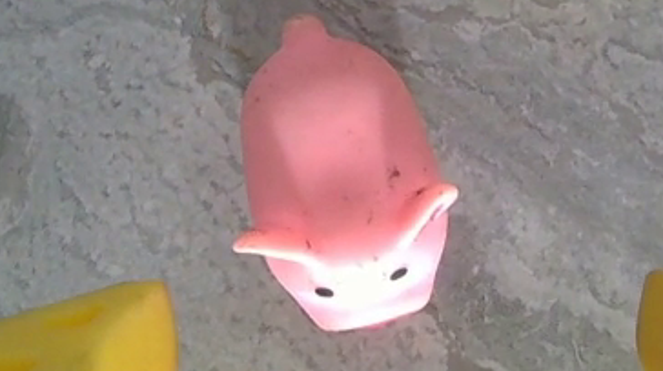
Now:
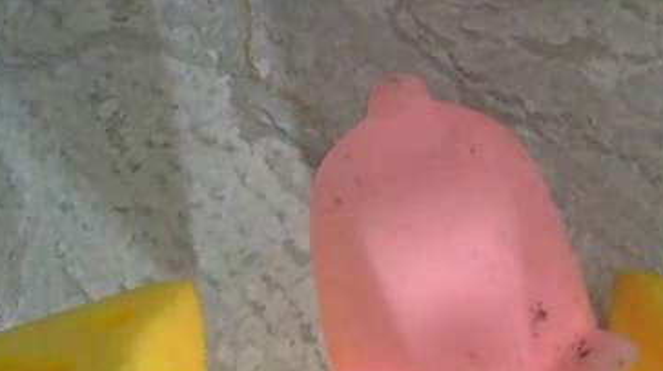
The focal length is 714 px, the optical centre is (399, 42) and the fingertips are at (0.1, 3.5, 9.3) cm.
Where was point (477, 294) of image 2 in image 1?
[350, 158]
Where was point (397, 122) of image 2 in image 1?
[301, 47]
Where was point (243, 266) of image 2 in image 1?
[196, 175]
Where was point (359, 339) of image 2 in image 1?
[268, 190]
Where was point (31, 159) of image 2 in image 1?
[37, 99]
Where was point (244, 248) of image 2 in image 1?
[198, 162]
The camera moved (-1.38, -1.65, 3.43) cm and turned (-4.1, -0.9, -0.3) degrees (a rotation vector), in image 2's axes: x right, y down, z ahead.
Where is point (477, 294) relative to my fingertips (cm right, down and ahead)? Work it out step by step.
In image 1: (350, 158)
Lens distortion: small
Corrected for the turn = (350, 158) rotated by (4.1, 0.9, 0.3) degrees = (361, 106)
Shift in y = 106 - 294 = -188 px
Pixels from centre = 106 - 42 = 64 px
Depth = (focal length * move down - pixels from centre * move ahead) / shift = (714 * (-1.65) - 64 * 3.43) / (-188) = (-1178.1 - 219.52) / (-188) = -1397.62 / (-188) = 7.4 cm
Right of the camera = (x - centre x) * depth / focal length = (477 - 399) * 7.4 / 714 = 0.8 cm
Down from the camera = (y - centre y) * depth / focal length = (294 - 42) * 7.4 / 714 = 2.6 cm
Offset = (right, down, depth) - fingertips = (0.8, 2.6, 7.4) - (0.1, 3.5, 9.3) = (0.7, -0.9, -1.9) cm
Would the fingertips close on that exact spot? maybe
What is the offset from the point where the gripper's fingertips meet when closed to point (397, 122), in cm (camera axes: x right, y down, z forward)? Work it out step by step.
In image 1: (301, 47)
Lens distortion: small
Corrected for the turn = (301, 47) rotated by (4.1, 0.9, 0.3) degrees = (312, -5)
Shift in y = -5 - 122 = -127 px
Pixels from centre = -5 - 42 = -47 px
Depth = (focal length * move down - pixels from centre * move ahead) / shift = (714 * (-1.65) - (-47) * 3.43) / (-127) = (-1178.1 - (-161.21)) / (-127) = -1016.89 / (-127) = 8.0 cm
Right of the camera = (x - centre x) * depth / focal length = (397 - 399) * 8.0 / 714 = 0.0 cm
Down from the camera = (y - centre y) * depth / focal length = (122 - 42) * 8.0 / 714 = 0.9 cm
Offset = (right, down, depth) - fingertips = (0.0, 0.9, 8.0) - (0.1, 3.5, 9.3) = (-0.1, -2.6, -1.3) cm
Would the fingertips close on that exact spot? no
